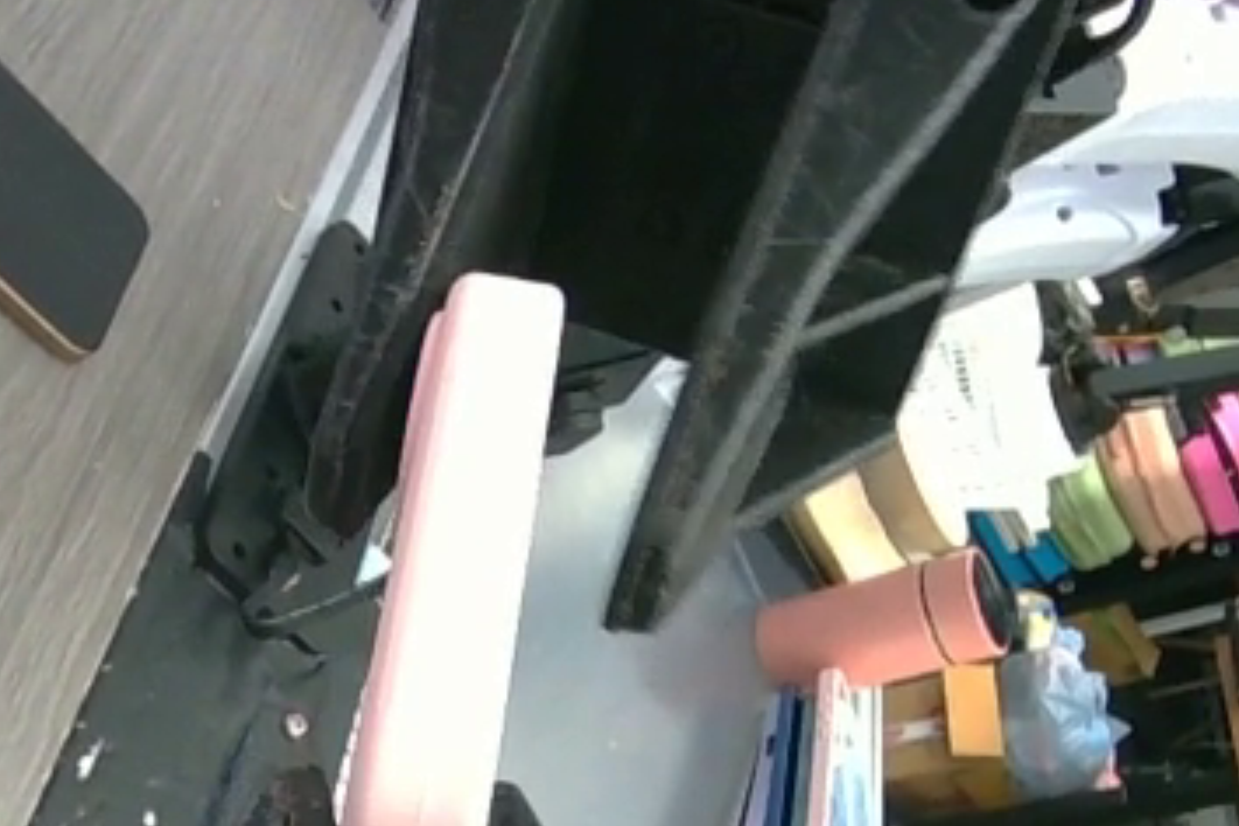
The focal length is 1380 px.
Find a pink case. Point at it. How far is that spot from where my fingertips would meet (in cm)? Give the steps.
Where the fingertips would meet: at (392, 792), depth ≈ 14.9 cm
Pink case: at (432, 719), depth ≈ 11.5 cm
Forward = object depth − fingertip depth = 11.5 − 14.9 = -3.4 cm
Right of the fingertips ≈ 0.4 cm
Down from the fingertips ≈ -1.0 cm
Distance = √(forward² + right² + down²) = √((-3.4)² + 0.4² + (-1.0)²) = 3.6 cm
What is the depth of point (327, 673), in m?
0.512
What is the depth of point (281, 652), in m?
0.496
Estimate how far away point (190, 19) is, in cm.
55.7
